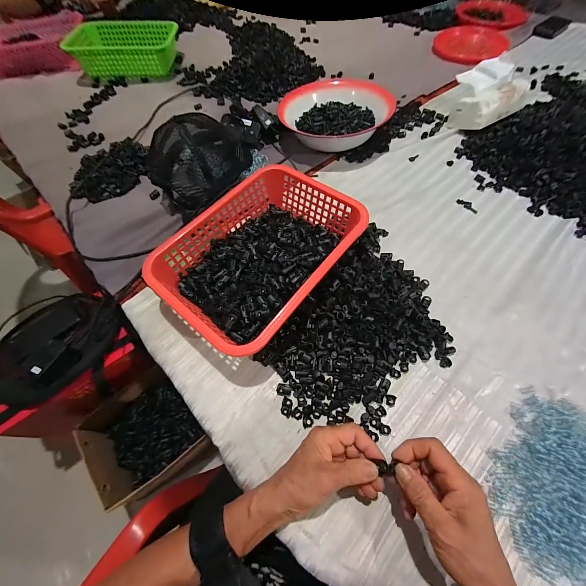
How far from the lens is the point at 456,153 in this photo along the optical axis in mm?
602

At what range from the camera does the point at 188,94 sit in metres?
0.746

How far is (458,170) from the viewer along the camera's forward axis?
1.909 ft

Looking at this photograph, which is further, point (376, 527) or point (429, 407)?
point (429, 407)

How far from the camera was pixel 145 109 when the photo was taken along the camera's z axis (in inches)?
29.25

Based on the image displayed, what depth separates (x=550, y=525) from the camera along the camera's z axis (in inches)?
11.48

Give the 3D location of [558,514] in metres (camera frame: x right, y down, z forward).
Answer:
(0.289, 0.242, 0.295)

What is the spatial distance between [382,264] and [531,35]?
1.149m

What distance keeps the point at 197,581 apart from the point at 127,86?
110.3 cm

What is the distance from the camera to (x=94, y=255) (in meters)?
0.490

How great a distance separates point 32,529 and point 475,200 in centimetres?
133.3

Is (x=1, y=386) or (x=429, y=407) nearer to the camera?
(x=429, y=407)

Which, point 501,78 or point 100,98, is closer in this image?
point 501,78

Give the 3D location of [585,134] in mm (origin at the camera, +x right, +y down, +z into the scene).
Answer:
(565, -306, 522)

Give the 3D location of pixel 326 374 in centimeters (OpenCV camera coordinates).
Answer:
(4.7, 11.5, 38.1)

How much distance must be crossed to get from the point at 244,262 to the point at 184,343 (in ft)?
0.501

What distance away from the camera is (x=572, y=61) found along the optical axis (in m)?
0.814

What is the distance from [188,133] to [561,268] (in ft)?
2.254

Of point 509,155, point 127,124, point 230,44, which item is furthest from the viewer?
point 230,44

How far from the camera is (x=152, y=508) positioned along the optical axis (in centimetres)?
35.0

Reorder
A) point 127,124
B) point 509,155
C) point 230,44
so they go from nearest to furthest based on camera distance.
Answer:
point 509,155 < point 127,124 < point 230,44

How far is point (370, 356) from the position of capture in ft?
1.253

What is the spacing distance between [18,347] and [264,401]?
1.970ft
